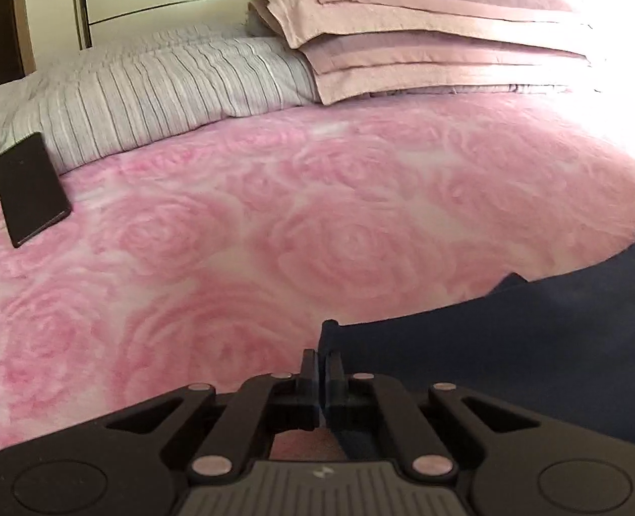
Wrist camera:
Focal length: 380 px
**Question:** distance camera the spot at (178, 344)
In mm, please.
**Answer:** roughly 188 millimetres

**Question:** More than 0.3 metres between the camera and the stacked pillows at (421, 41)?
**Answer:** yep

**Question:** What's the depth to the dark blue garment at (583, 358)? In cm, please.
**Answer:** roughly 14.7 centimetres

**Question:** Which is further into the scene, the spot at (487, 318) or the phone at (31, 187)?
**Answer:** the phone at (31, 187)

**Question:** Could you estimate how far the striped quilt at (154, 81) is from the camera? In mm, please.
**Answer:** roughly 415 millimetres

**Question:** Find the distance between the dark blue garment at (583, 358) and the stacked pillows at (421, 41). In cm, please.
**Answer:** roughly 51.7 centimetres

